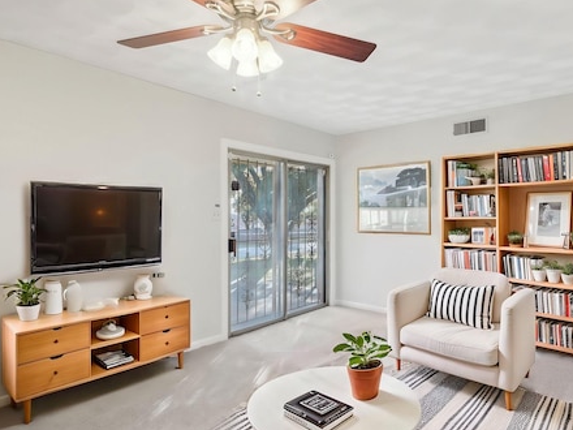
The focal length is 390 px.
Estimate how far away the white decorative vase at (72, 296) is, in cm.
278.9
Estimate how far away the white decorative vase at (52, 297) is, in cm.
269.9
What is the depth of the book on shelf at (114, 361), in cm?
289.1
